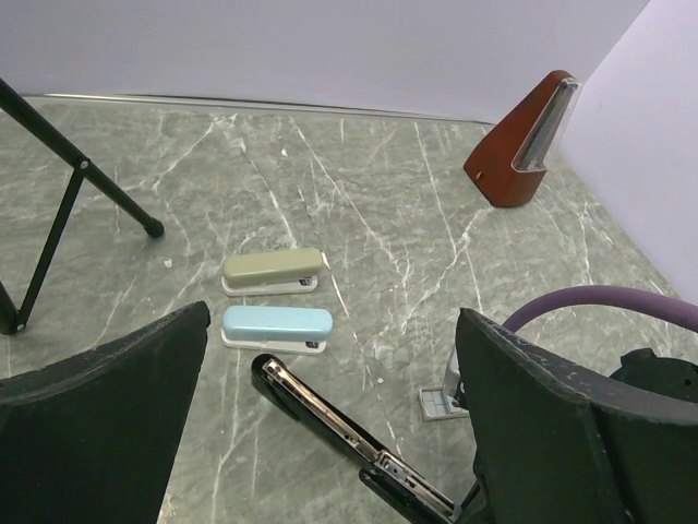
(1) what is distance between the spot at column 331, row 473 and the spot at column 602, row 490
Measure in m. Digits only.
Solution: 0.35
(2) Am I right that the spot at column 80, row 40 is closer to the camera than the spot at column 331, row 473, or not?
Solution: Nope.
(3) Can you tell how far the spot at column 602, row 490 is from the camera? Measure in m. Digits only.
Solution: 0.07
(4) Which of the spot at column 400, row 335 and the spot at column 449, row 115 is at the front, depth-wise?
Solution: spot at column 400, row 335
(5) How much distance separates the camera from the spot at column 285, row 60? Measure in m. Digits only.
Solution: 0.65
